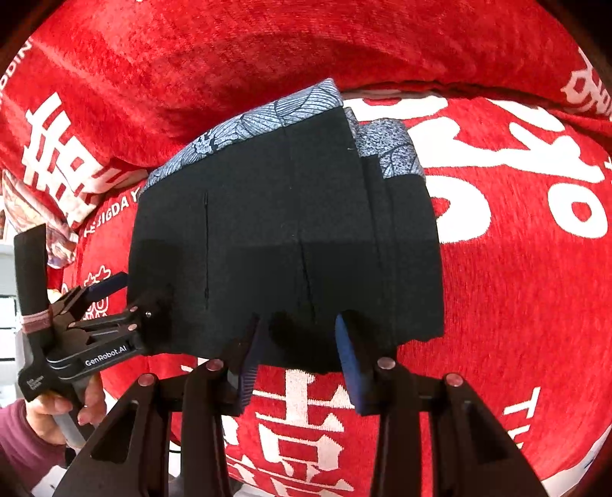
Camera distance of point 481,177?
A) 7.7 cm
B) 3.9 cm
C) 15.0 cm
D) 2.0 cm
C) 15.0 cm
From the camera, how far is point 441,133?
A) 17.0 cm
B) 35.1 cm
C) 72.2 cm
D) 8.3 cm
A) 17.0 cm
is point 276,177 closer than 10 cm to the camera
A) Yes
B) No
B) No
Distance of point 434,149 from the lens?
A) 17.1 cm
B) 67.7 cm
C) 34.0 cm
A) 17.1 cm
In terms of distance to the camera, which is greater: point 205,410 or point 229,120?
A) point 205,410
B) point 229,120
B) point 229,120
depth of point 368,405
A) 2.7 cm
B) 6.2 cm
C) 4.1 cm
B) 6.2 cm
